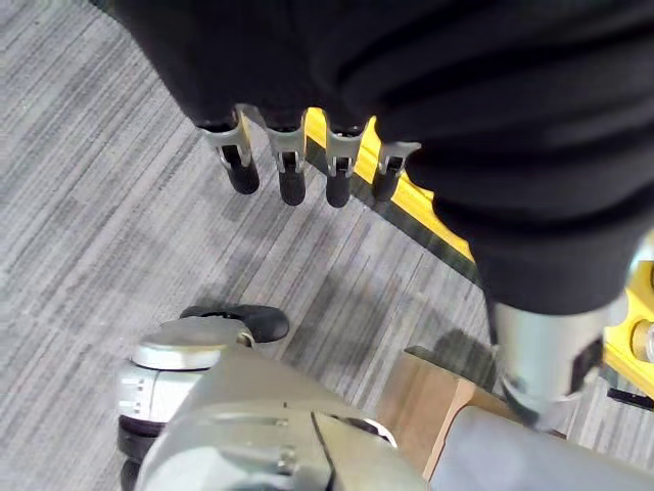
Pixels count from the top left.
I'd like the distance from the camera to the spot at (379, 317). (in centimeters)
67.0cm.
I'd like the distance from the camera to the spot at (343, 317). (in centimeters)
64.5cm.
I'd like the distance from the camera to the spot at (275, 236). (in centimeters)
60.1cm.
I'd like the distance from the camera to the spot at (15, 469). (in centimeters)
47.1cm.
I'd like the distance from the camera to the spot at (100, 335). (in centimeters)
51.3cm.
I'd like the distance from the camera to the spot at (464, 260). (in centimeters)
73.4cm.
